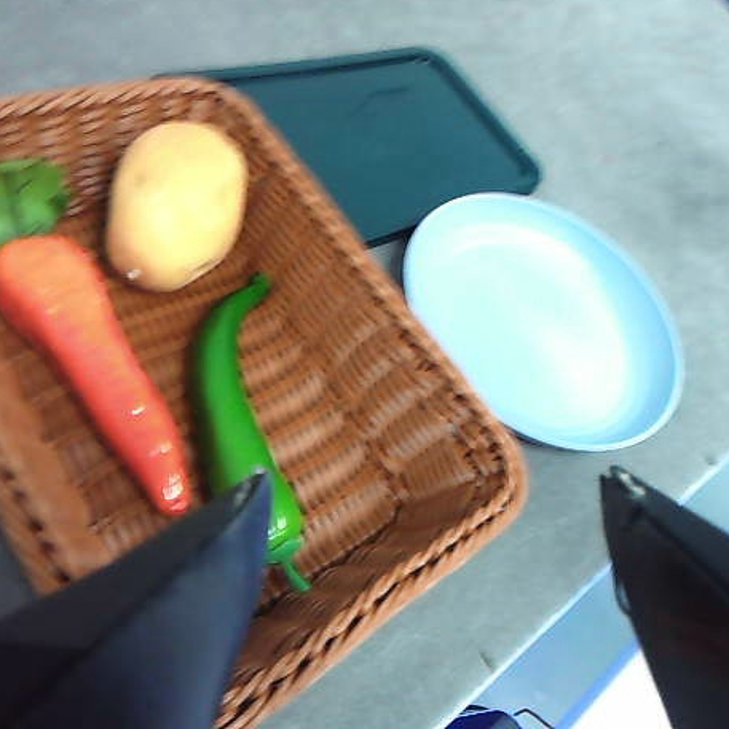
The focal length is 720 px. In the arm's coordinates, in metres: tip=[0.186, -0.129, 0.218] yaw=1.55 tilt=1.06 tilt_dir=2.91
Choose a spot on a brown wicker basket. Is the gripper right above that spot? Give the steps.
Brown wicker basket: pixel (382, 444)
Where the gripper would land: (283, 683)
Error right in the image ≈ 0.042 m
Error up in the image ≈ 0.125 m
Image right, in the arm's axes = (cos(yaw), sin(yaw)) = (cos(1.55), sin(1.55)) = (0.021, 1.000)
Image up, in the arm's axes = (-sin(yaw), cos(yaw)) = (-1.000, 0.021)
Move = error right × image right + error up × image up = 0.042 × (0.021, 1.000) + 0.125 × (-1.000, 0.021) = (-0.124, 0.045) m
Target = tip + move = (0.186, -0.129) + (-0.124, 0.045) = (0.062, -0.084) m
Distance to move = √((-0.124)² + 0.045²) = 0.132 m
Lined up (within 0.02 m)? 0.132 ≥ 0.02, so no
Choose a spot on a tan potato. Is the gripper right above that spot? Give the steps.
Tan potato: pixel (176, 203)
Where the gripper would land: (283, 683)
Error right in the image ≈ -0.077 m
Error up in the image ≈ 0.197 m
Image right, in the arm's axes = (cos(yaw), sin(yaw)) = (cos(1.55), sin(1.55)) = (0.021, 1.000)
Image up, in the arm's axes = (-sin(yaw), cos(yaw)) = (-1.000, 0.021)
Move = error right × image right + error up × image up = -0.077 × (0.021, 1.000) + 0.197 × (-1.000, 0.021) = (-0.199, -0.073) m
Target = tip + move = (0.186, -0.129) + (-0.199, -0.073) = (-0.013, -0.202) m
Distance to move = √((-0.199)² + (-0.073)²) = 0.212 m
Lined up (within 0.02 m)? 0.212 ≥ 0.02, so no
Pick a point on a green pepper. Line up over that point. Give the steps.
Green pepper: pixel (228, 415)
Where the gripper would land: (283, 683)
Error right in the image ≈ -0.033 m
Error up in the image ≈ 0.109 m
Image right, in the arm's axes = (cos(yaw), sin(yaw)) = (cos(1.55), sin(1.55)) = (0.021, 1.000)
Image up, in the arm's axes = (-sin(yaw), cos(yaw)) = (-1.000, 0.021)
Move = error right × image right + error up × image up = -0.033 × (0.021, 1.000) + 0.109 × (-1.000, 0.021) = (-0.110, -0.031) m
Target = tip + move = (0.186, -0.129) + (-0.110, -0.031) = (0.076, -0.160) m
Distance to move = √((-0.110)² + (-0.031)²) = 0.114 m
Lined up before the move (within 0.02 m)? 0.114 ≥ 0.02, so no
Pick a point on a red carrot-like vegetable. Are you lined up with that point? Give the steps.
Red carrot-like vegetable: pixel (90, 364)
Where the gripper would land: (283, 683)
Error right in the image ≈ -0.091 m
Error up in the image ≈ 0.118 m
Image right, in the arm's axes = (cos(yaw), sin(yaw)) = (cos(1.55), sin(1.55)) = (0.021, 1.000)
Image up, in the arm's axes = (-sin(yaw), cos(yaw)) = (-1.000, 0.021)
Move = error right × image right + error up × image up = -0.091 × (0.021, 1.000) + 0.118 × (-1.000, 0.021) = (-0.120, -0.089) m
Target = tip + move = (0.186, -0.129) + (-0.120, -0.089) = (0.066, -0.218) m
Distance to move = √((-0.120)² + (-0.089)²) = 0.149 m
Lined up (within 0.02 m)? 0.149 ≥ 0.02, so no
